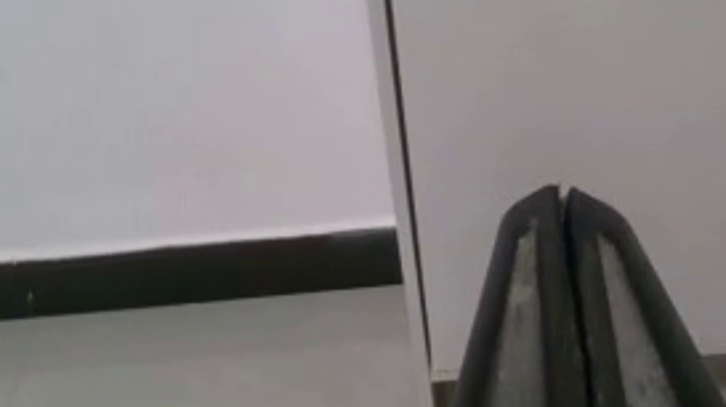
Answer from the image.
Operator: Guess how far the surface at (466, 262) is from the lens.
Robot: about 503 millimetres
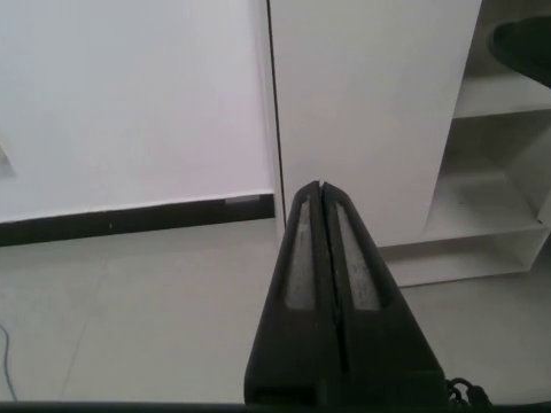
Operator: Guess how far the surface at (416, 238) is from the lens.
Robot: about 590 millimetres
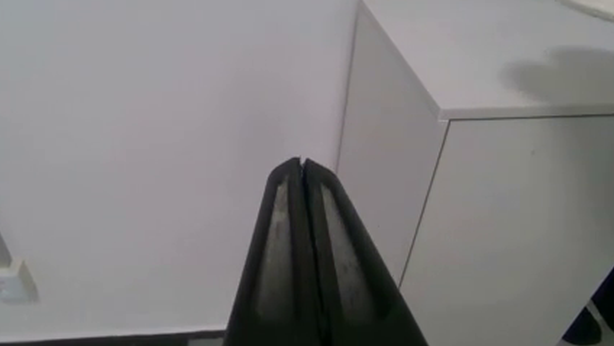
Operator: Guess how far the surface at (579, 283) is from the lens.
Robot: about 503 millimetres
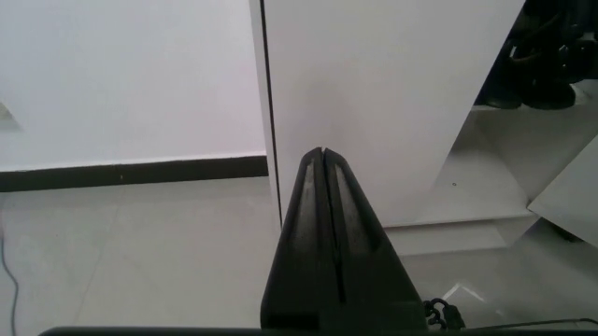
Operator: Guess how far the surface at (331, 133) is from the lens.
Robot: about 333 millimetres
